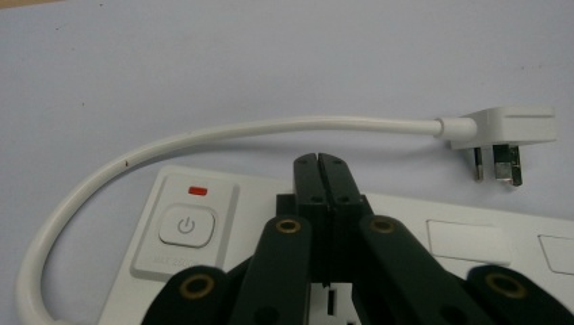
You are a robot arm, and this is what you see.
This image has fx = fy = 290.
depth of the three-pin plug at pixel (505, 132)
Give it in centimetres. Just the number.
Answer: 13.0
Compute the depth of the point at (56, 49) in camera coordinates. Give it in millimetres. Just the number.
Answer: 181
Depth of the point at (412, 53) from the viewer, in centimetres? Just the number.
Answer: 20.6
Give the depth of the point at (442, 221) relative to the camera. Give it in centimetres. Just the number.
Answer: 11.2
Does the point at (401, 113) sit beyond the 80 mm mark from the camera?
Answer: yes
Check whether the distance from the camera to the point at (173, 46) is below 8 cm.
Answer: no
